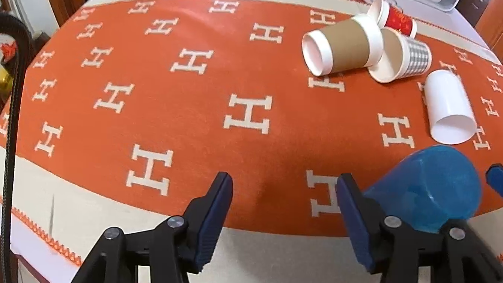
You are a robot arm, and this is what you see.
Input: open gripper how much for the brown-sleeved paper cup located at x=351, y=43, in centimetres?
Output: A grasp on the brown-sleeved paper cup located at x=351, y=43 requires a jaw opening of about 5.9 centimetres.
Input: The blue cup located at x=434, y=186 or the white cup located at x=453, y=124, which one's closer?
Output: From the camera's viewpoint, the closer of the white cup located at x=453, y=124 and the blue cup located at x=434, y=186 is the blue cup.
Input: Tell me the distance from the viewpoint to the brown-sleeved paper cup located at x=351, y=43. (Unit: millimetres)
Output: From where the picture was taken, the brown-sleeved paper cup located at x=351, y=43 is about 259 millimetres away.
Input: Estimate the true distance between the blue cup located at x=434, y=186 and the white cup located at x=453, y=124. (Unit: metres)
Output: Between the blue cup located at x=434, y=186 and the white cup located at x=453, y=124, the distance is 0.175 metres.
